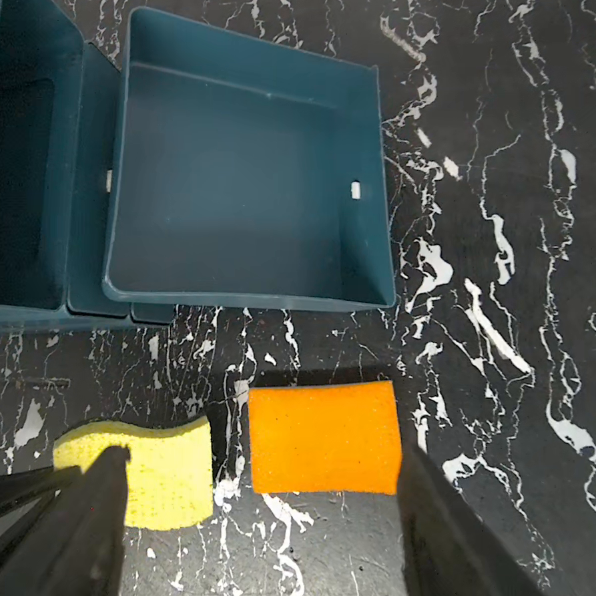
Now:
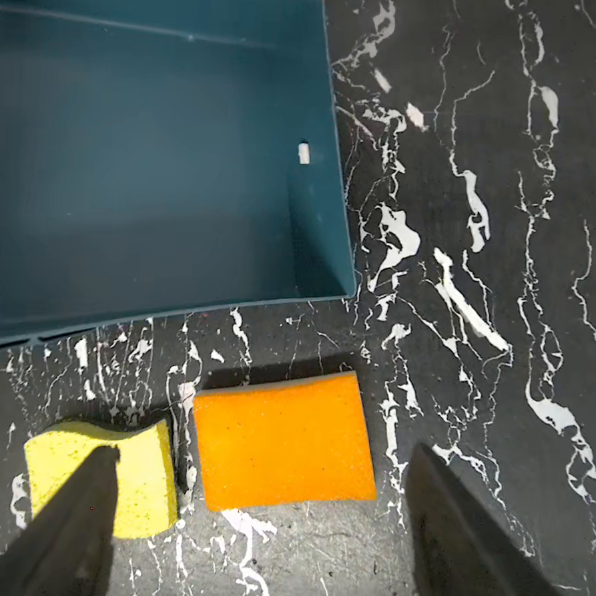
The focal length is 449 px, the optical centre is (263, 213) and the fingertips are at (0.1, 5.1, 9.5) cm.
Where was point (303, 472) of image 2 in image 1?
[341, 463]
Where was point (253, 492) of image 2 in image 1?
[295, 479]
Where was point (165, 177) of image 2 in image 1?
[243, 199]
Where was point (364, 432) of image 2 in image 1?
[397, 434]
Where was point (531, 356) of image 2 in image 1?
[551, 380]
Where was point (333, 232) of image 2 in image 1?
[377, 254]
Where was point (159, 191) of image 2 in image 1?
[238, 209]
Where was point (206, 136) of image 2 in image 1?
[277, 171]
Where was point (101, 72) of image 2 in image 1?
[202, 116]
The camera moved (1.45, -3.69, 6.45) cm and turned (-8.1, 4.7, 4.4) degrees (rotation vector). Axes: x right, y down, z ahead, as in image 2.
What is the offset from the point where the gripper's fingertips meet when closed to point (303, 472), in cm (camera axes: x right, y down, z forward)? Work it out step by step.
Same point in image 1: (341, 463)
Lens distortion: small
Without the rotation = (341, 463) rotated by (8.1, -4.7, -4.4) degrees = (315, 378)
Shift in y = 378 - 472 = -94 px
Pixels from centre = 378 - 213 = 165 px
Depth = (focal length * move down - pixels from centre * move ahead) / shift = (449 * (-3.69) - 165 * 6.45) / (-94) = (-1656.81 - 1064.25) / (-94) = -2721.06 / (-94) = 28.9 cm
Right of the camera: about 2.6 cm
Down from the camera: about 15.5 cm
Offset = (right, down, depth) - fingertips = (2.6, 15.5, 28.9) - (0.1, 5.1, 9.5) = (2.5, 10.4, 19.4) cm
Would closing now pinch that exact spot? no
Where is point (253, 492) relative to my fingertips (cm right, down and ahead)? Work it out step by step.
Same point in image 1: (295, 479)
Lens distortion: small
Without the rotation = (295, 479) rotated by (8.1, -4.7, -4.4) degrees = (274, 397)
Shift in y = 397 - 492 = -95 px
Pixels from centre = 397 - 213 = 184 px
Depth = (focal length * move down - pixels from centre * move ahead) / shift = (449 * (-3.69) - 184 * 6.45) / (-95) = (-1656.81 - 1186.8) / (-95) = -2843.61 / (-95) = 29.9 cm
Right of the camera: about -0.7 cm
Down from the camera: about 17.3 cm
Offset = (right, down, depth) - fingertips = (-0.7, 17.3, 29.9) - (0.1, 5.1, 9.5) = (-0.8, 12.2, 20.4) cm
Would closing now pinch that exact spot? no
